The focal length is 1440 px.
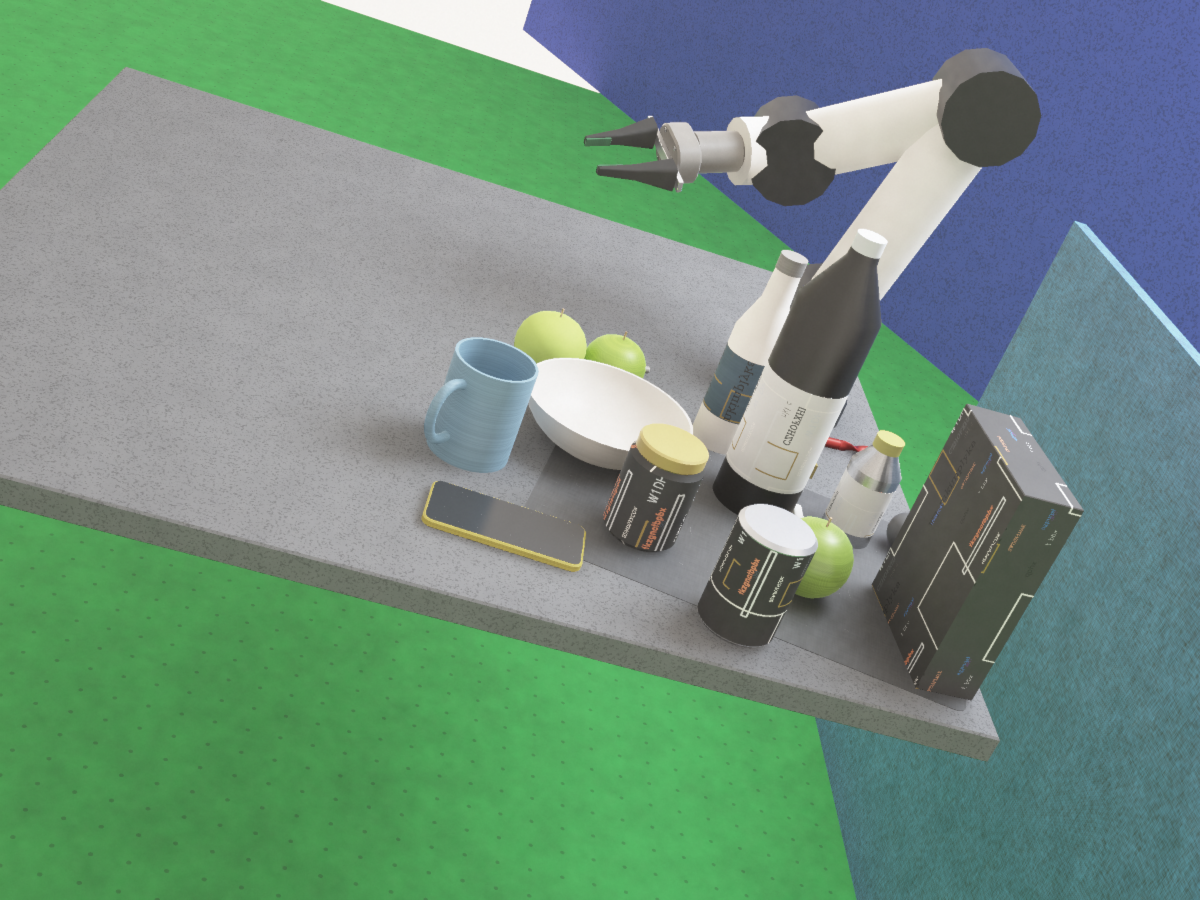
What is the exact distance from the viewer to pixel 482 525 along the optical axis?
4.231ft

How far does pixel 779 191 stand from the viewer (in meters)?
1.691

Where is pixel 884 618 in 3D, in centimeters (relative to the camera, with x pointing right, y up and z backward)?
(27.7, -16.4, -140.2)

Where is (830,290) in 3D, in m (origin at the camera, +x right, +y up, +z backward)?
(0.220, 0.153, -1.378)

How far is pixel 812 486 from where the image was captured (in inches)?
62.84

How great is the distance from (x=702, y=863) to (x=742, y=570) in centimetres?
106.8

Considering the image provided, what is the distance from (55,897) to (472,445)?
85.9cm

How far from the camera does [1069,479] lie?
194.6cm

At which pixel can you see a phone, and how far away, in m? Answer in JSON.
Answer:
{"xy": [505, 526], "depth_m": 1.301}

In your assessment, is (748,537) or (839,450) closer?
(748,537)

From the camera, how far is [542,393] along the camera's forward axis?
1.516 meters

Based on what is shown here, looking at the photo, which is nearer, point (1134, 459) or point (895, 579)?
point (895, 579)

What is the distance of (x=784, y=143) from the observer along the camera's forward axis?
1.664 m

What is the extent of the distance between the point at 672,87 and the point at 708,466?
4.042 meters

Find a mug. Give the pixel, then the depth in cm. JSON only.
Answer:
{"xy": [480, 405], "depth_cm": 134.5}

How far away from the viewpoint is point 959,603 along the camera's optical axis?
127.4cm

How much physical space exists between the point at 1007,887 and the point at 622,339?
85.8 cm

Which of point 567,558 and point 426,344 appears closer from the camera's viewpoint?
point 567,558

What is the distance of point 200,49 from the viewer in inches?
180.07
